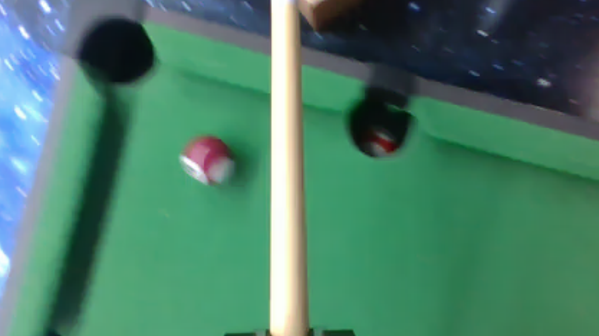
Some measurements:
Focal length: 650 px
Input: Is the sign of range_to(the pool ball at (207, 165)) minus range_to(the cue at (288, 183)) negative or positive?
Output: positive
Input: If you kept only the pixel columns with index above width / 2, would the pool ball still be visible?
Output: no
Input: With two side-by-side cameras at this spot, which would have the smaller pixel offset between views: the pool ball or the cue?
Output: the pool ball
Input: If an object at the centre and the pool ball were listed from right to left, would the pool ball be listed before or after the centre object?
Output: after
